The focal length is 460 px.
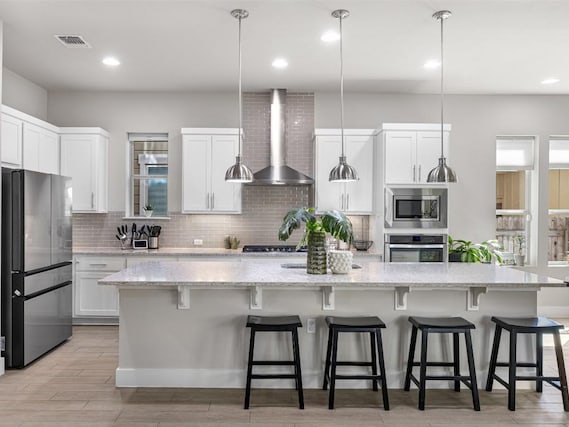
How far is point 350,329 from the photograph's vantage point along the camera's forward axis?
319 centimetres

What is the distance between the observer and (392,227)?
534cm

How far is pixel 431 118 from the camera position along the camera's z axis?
6.09 meters

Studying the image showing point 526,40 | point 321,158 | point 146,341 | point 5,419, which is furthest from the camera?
point 321,158

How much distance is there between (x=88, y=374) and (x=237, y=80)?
3.52m

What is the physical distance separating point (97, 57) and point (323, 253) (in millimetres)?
3145

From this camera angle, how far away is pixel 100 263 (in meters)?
5.36

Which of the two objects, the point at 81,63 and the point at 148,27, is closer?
the point at 148,27

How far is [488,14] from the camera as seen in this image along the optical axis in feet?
12.2

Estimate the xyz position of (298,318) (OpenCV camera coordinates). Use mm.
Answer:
(101, 765, 3352)

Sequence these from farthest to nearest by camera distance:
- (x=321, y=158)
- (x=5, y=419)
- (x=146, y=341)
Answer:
(x=321, y=158) → (x=146, y=341) → (x=5, y=419)

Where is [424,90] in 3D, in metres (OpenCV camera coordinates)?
(1.79, -1.58, 5.93)

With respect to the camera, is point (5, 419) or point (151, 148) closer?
point (5, 419)

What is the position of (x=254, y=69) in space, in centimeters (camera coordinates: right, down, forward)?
(-33, -159, 505)

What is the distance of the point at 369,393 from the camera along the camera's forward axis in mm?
3480

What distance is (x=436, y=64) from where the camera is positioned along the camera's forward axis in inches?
194

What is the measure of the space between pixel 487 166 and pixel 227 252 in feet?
11.8

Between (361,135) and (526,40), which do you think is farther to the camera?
(361,135)

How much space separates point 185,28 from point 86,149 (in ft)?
8.01

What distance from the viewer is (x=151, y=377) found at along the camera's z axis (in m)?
3.51

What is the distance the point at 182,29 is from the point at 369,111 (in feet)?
9.54

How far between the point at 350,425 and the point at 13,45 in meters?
4.44

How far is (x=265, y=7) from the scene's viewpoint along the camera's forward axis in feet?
11.7
